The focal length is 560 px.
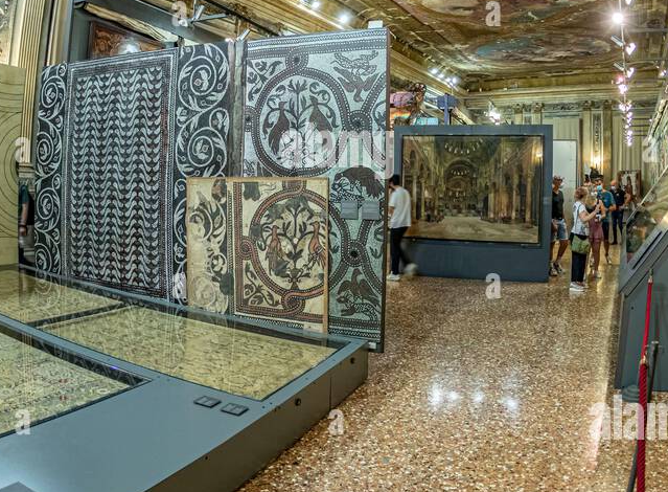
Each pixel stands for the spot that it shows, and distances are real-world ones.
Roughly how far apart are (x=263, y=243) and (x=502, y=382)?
2344 millimetres

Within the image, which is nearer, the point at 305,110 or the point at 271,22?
the point at 305,110

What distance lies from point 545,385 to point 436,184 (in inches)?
232

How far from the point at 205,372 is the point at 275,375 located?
0.46 m

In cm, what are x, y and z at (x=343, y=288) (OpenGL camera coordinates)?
(8, -35, -489)

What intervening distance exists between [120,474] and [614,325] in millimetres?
5557

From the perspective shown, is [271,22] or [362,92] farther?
[271,22]

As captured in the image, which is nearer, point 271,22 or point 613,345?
point 613,345

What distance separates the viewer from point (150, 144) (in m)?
5.96

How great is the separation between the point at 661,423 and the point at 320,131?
332 cm

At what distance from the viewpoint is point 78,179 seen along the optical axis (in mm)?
6723

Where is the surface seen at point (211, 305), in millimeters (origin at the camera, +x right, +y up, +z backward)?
(-1190, -554, -5516)

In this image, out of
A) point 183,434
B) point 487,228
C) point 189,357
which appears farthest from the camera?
point 487,228

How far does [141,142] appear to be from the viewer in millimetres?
6047

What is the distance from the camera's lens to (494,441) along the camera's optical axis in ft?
11.0

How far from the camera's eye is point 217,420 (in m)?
2.96

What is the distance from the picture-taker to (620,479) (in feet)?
9.59

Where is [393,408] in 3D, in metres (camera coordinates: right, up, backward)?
(0.40, -1.07, -3.85)

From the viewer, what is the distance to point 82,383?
3.44m

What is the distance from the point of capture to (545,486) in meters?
2.84

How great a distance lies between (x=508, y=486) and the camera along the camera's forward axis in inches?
112

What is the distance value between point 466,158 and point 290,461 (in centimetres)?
746

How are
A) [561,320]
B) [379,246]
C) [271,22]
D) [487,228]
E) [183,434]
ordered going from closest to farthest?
[183,434]
[379,246]
[561,320]
[487,228]
[271,22]
